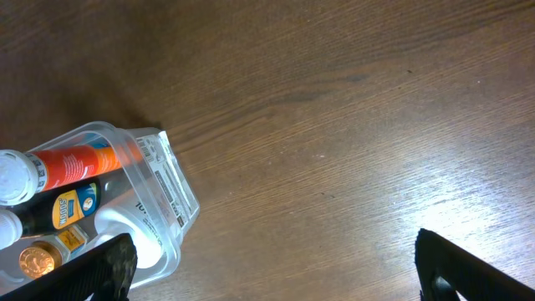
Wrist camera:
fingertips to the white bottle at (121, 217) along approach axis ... 0.095 m.
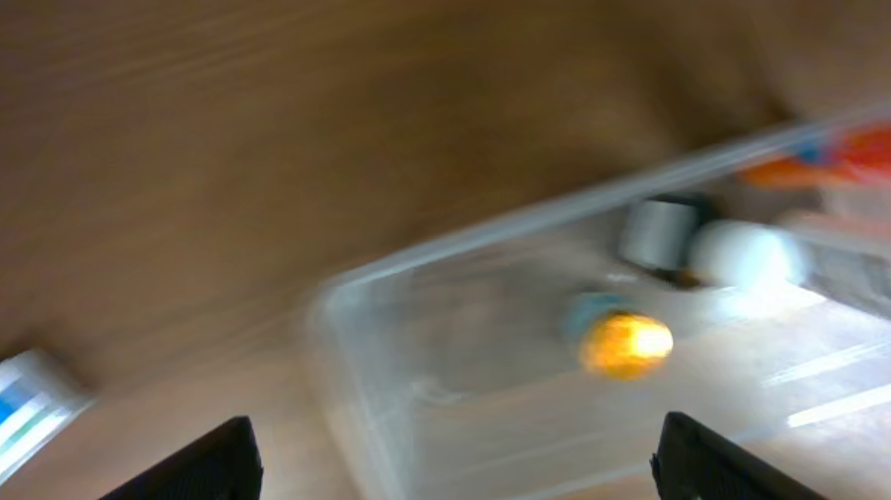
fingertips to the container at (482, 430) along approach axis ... 0.181 m.
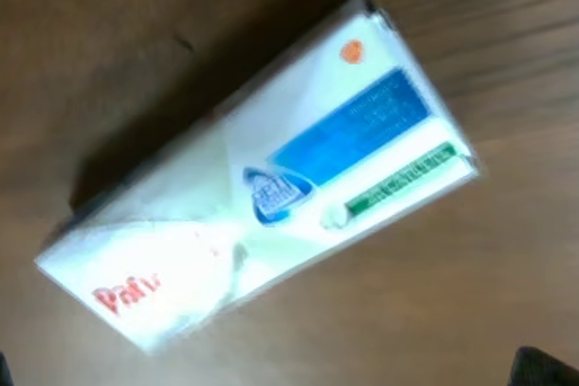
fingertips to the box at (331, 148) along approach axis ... 0.043 m.
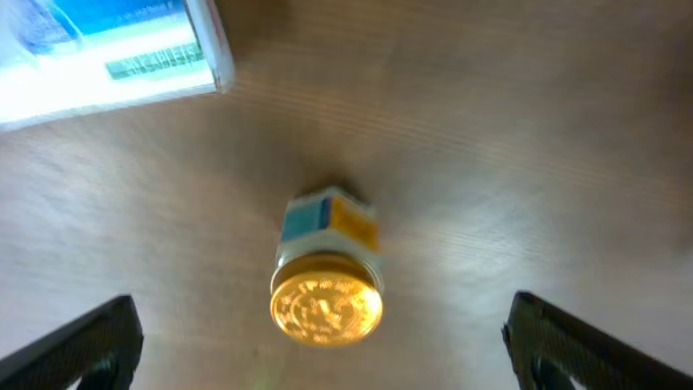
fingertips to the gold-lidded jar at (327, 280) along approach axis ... 0.029 m.
